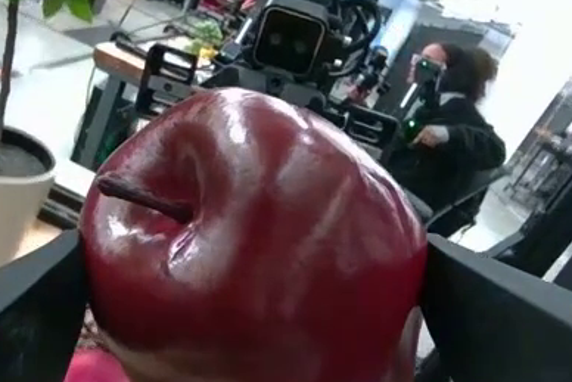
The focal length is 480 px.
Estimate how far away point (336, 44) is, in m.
0.329
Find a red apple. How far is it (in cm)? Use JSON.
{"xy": [252, 230], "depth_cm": 8.1}
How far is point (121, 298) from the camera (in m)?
0.088
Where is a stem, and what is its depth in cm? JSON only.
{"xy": [115, 186], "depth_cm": 9.5}
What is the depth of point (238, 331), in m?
0.080
